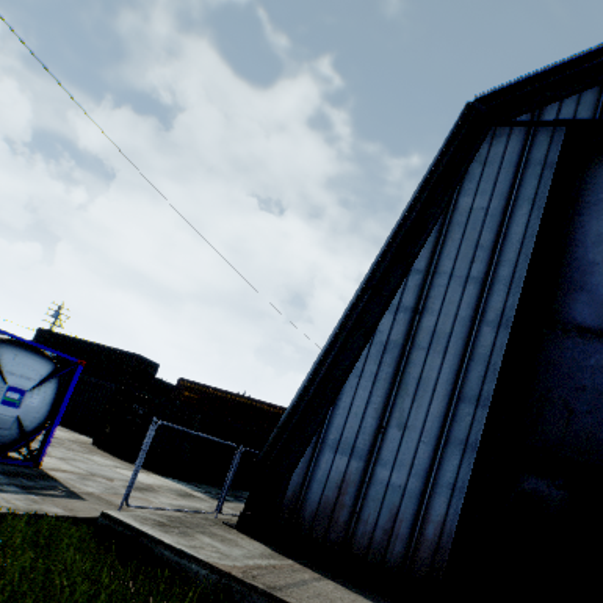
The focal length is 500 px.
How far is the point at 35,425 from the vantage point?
13.0 m

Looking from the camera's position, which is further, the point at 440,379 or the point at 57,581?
the point at 440,379

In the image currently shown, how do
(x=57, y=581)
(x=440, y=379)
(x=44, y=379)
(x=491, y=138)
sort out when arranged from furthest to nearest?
(x=44, y=379), (x=491, y=138), (x=440, y=379), (x=57, y=581)

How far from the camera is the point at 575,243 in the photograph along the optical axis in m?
10.7

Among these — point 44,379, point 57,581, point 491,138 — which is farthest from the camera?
point 44,379

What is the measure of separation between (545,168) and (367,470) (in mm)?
7593

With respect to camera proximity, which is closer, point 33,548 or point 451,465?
point 33,548

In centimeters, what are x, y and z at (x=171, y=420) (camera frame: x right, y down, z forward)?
(-555, 520, 2124)

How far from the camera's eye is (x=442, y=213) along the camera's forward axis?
11.8 m

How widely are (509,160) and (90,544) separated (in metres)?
11.5

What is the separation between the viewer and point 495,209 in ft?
37.2

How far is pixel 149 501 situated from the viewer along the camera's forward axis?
43.0 ft

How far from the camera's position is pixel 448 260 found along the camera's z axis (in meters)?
11.3

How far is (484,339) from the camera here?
1016 cm

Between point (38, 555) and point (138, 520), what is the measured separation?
6.49 feet

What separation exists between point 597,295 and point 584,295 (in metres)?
0.23

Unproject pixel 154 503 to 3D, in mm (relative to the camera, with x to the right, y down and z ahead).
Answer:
(-3991, 5519, 13107)

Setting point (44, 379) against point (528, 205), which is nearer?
point (528, 205)

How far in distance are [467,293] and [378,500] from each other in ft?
15.6

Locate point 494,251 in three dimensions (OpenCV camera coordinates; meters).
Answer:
(4.17, -1.01, 10.91)

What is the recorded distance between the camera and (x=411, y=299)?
11247mm

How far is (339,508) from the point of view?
9889 millimetres

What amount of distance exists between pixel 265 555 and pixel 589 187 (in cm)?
1025
